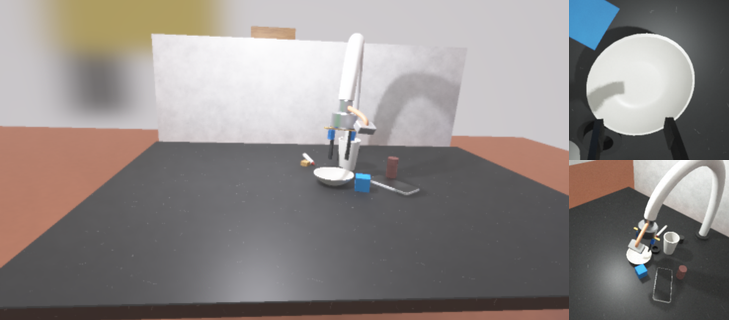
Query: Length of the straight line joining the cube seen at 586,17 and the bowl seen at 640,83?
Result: 0.108 m
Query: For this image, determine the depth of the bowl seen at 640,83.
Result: Estimated at 0.200 m.
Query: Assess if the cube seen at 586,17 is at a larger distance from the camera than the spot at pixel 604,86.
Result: No
